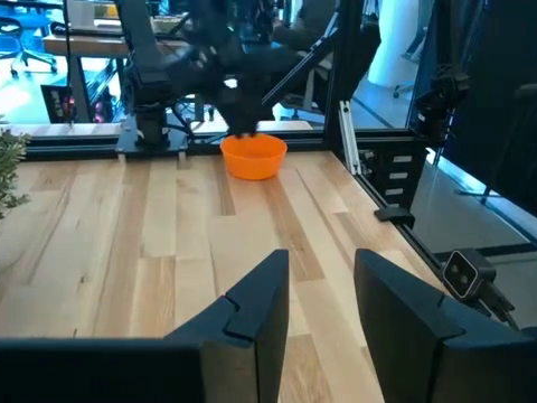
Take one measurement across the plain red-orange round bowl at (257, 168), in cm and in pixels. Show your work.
Physical span ≈ 10.2 cm
Opposite edges: (224, 156), (283, 156)
Apparent span = 283 − 224 = 59 px
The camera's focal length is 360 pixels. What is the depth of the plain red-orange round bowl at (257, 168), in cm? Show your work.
Distance from the camera = focal length × physical span ÷ apparent span = 360 × 10.2 ÷ 59 = 62.2 cm
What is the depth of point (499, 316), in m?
0.385
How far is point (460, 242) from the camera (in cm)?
202.6
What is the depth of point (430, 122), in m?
0.817
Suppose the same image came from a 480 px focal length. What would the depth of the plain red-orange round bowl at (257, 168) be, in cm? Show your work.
Distance from the camera = focal length × physical span ÷ apparent span = 480 × 10.2 ÷ 59 = 83.0 cm
